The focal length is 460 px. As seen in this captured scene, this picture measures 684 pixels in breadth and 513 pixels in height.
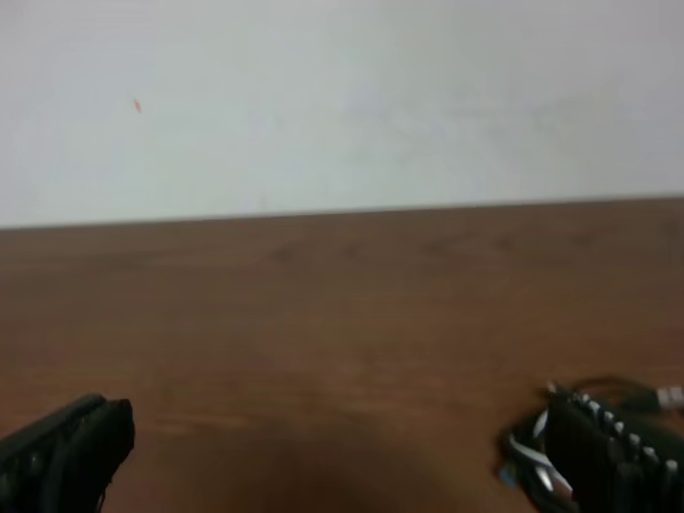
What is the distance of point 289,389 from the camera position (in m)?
0.428

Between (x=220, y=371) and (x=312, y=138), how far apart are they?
0.326 m

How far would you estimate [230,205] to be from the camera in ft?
2.181

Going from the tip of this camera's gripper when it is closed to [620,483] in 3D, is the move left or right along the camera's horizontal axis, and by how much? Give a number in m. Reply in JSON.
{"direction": "right", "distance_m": 0.044}

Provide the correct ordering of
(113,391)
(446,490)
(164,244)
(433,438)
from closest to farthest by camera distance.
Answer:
(446,490), (433,438), (113,391), (164,244)

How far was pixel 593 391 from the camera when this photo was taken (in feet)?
1.389

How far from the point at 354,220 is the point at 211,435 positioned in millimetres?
361

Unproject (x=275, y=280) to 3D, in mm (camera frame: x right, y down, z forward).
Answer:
(-80, 28, 557)

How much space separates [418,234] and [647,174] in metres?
0.370

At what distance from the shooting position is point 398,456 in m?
0.374

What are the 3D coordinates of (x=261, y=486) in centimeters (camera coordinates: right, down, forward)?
(-6.2, 17.8, 35.6)

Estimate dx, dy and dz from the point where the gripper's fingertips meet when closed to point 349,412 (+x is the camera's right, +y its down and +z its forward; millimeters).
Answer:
(8, 104, 313)

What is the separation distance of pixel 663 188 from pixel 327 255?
53.4 cm

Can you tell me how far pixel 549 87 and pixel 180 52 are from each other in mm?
463

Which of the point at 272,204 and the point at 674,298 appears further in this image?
the point at 272,204

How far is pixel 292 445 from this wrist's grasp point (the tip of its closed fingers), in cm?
31.6

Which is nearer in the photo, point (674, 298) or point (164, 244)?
point (674, 298)

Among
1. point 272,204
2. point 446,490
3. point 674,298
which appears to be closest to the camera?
point 446,490

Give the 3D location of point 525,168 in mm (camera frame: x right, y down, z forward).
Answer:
(263, -126, 664)

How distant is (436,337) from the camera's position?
479mm

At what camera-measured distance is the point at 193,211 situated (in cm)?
66.7

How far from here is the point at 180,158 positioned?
620 mm

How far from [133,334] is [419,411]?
1.002 feet

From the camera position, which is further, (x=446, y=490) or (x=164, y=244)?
(x=164, y=244)

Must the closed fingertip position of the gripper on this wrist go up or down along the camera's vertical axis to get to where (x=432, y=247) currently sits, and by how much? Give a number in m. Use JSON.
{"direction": "up", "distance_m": 0.046}

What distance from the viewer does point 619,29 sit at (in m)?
0.562

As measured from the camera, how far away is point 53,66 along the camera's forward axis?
1.778 feet
